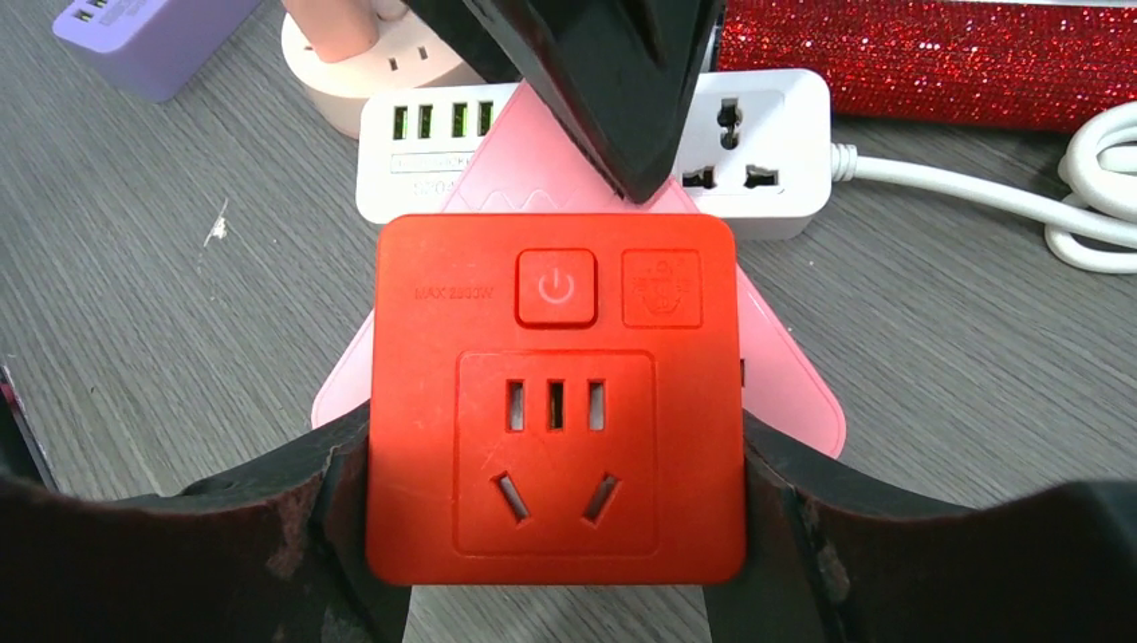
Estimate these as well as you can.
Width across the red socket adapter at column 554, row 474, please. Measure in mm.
61
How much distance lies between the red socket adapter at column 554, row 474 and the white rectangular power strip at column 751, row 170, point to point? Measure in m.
0.13
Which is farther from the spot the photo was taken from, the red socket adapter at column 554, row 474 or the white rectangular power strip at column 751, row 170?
white rectangular power strip
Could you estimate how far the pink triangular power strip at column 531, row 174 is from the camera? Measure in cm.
16
